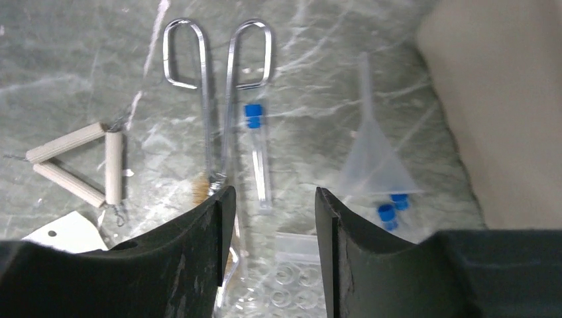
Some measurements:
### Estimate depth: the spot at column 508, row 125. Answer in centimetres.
14.6 centimetres

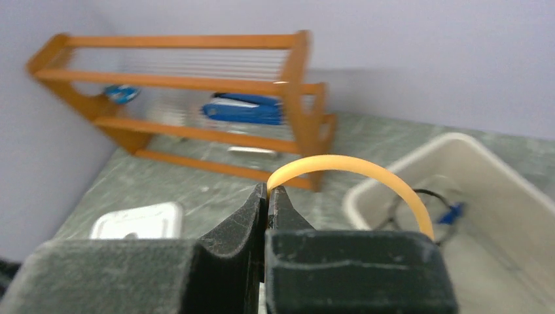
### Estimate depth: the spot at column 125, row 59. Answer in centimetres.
59.6 centimetres

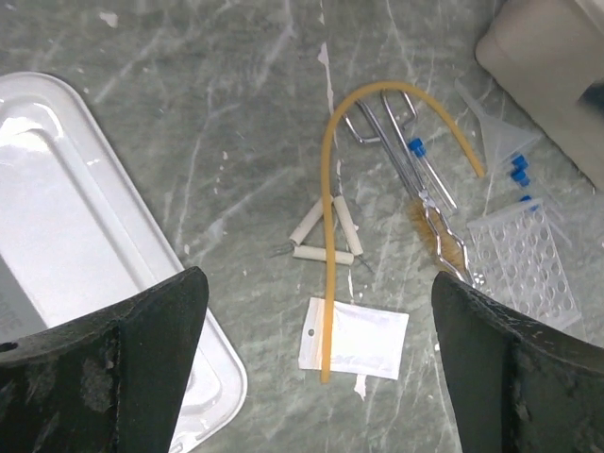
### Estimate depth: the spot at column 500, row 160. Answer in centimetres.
43.0 centimetres

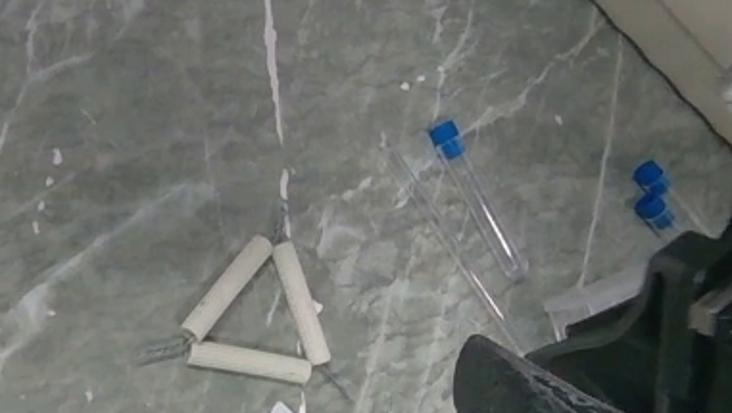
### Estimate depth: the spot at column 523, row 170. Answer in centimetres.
44.3 centimetres

